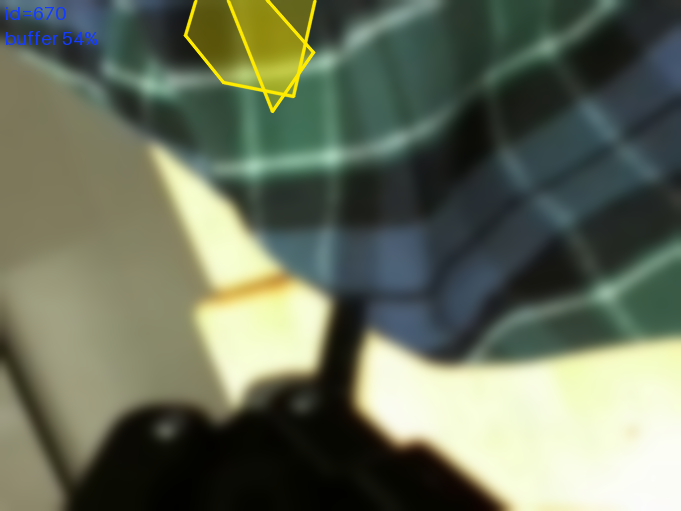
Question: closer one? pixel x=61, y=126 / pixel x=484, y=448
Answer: Pixel x=484, y=448

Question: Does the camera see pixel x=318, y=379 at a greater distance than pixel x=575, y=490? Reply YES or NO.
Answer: NO

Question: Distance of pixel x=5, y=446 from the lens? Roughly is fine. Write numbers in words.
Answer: Two hundred forty-one centimetres

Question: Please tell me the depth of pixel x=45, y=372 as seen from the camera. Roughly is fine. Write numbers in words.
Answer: Two hundred forty-seven centimetres

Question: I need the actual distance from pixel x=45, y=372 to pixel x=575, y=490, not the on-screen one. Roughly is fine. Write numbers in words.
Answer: Two hundred thirty-six centimetres

